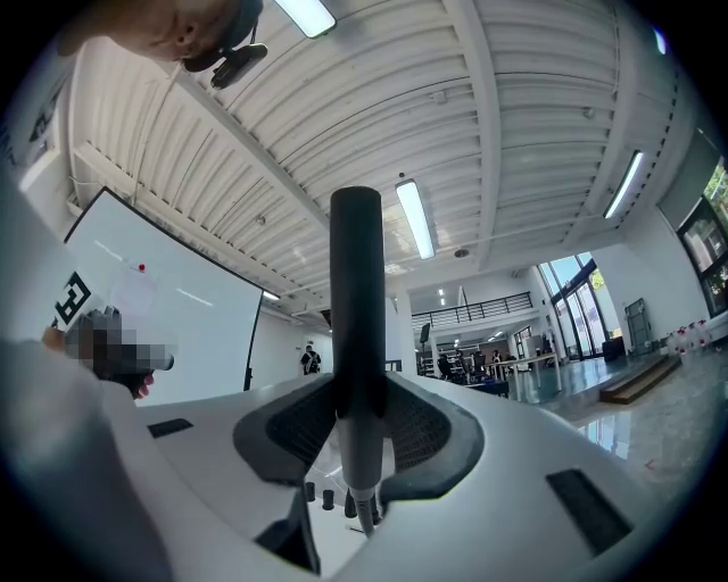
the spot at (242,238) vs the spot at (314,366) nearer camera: the spot at (242,238)
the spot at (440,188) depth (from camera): 1.66 metres
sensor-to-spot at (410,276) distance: 3.41 metres
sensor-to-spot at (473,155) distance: 1.26 metres
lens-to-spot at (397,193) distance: 1.43 metres
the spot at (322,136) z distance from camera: 1.21 metres
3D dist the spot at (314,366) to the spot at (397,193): 4.58 metres
